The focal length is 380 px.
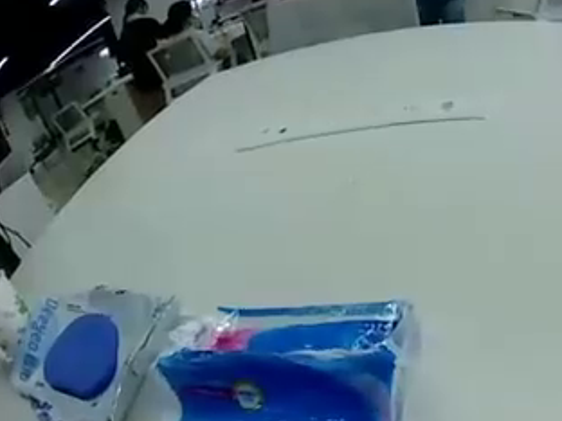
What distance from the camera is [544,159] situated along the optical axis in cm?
25.7

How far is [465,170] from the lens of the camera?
0.921ft

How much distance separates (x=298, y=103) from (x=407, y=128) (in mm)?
227

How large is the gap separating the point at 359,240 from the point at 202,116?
55.4 cm

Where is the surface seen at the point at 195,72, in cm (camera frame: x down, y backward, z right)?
(-106.4, -279.1, -72.0)

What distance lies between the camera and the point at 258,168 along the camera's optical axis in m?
0.418

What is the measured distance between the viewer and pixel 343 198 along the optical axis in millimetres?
307

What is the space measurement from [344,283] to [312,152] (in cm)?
19.9

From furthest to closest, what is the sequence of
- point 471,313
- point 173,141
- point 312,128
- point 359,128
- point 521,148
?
1. point 173,141
2. point 312,128
3. point 359,128
4. point 521,148
5. point 471,313

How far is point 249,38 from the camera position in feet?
11.493

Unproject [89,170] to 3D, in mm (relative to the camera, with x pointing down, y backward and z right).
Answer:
(-570, -4167, -2353)

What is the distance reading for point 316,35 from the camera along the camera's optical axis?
3.439ft

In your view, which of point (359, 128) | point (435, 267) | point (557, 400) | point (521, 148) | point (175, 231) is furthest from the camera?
point (359, 128)

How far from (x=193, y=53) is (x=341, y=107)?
256.1 cm

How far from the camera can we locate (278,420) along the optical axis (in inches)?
6.38

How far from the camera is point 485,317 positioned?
171mm

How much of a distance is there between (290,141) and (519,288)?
319 mm

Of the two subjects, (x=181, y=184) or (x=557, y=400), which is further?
(x=181, y=184)

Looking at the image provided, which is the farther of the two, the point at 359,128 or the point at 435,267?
the point at 359,128

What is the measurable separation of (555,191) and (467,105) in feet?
0.613

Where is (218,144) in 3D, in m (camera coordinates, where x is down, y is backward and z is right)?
(-0.094, -0.538, -0.092)

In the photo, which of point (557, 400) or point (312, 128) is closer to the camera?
point (557, 400)

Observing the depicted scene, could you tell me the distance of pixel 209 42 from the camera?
269.5 centimetres
